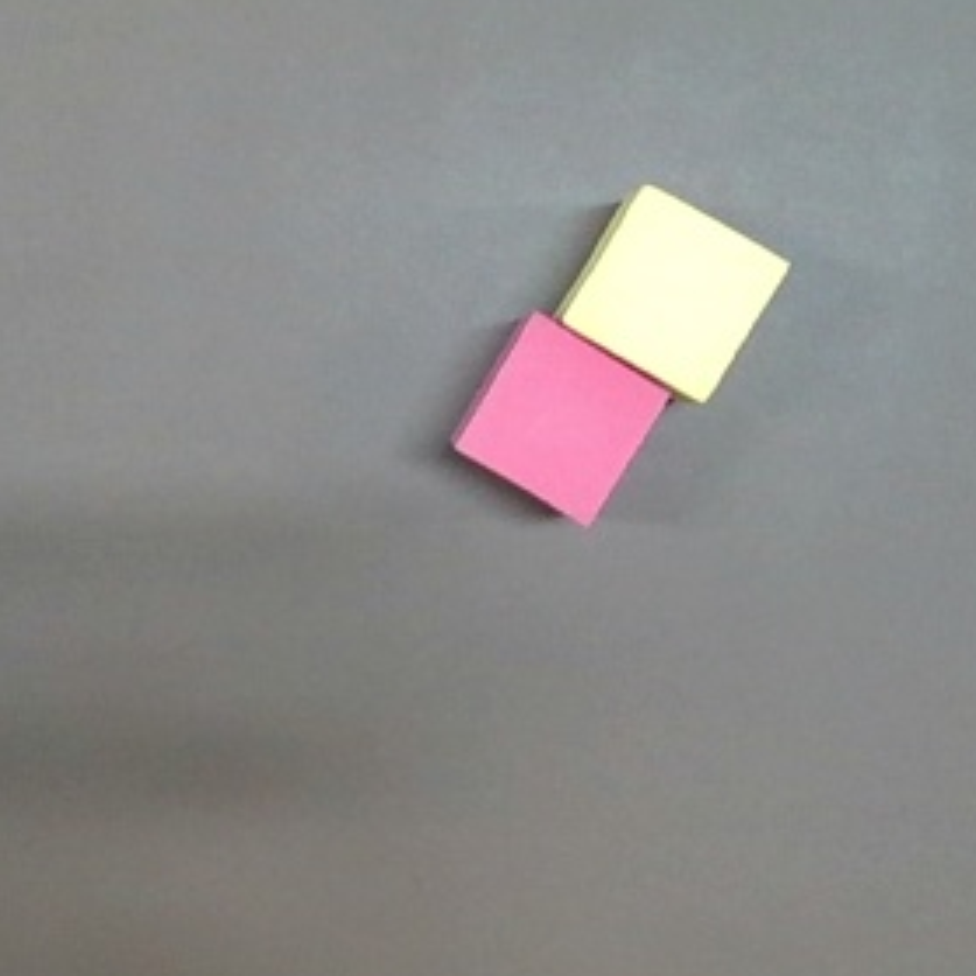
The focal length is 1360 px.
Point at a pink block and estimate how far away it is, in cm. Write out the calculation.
Position in the image: (557, 425)
Edges: (492, 377), (630, 460)
Span in pixels = sqrt((630 - 492)^2 + (460 - 377)^2) = 161 px
Physical span: about 6.1 cm
Distance = focal length * physical span / span in pixels = 1360 * 6.1 / 161 = 51.5 cm
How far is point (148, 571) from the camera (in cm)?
58.9
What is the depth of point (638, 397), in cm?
50.9
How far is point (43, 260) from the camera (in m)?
0.567
